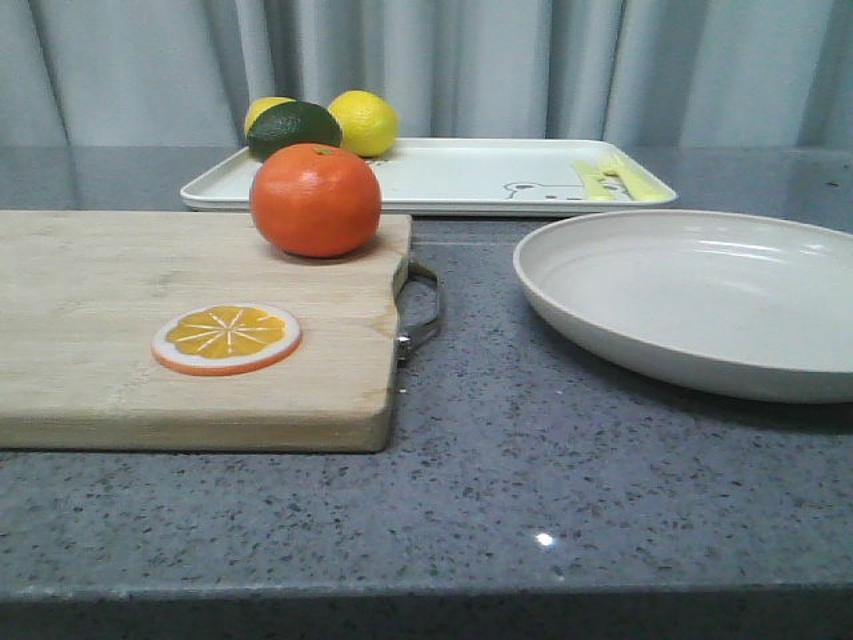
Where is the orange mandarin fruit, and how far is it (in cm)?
(311, 200), 32.8 cm
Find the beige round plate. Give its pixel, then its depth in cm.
(788, 284), 35.4 cm
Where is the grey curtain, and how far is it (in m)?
(636, 75), 0.735 m
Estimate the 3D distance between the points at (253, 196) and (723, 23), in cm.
67.3
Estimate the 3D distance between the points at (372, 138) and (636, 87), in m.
0.316
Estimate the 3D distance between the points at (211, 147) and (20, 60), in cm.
21.2
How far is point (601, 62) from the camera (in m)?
0.726
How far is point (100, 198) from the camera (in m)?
0.803
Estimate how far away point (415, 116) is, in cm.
74.7
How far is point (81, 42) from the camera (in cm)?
73.6
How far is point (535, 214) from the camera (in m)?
0.473
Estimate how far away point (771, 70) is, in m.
0.751
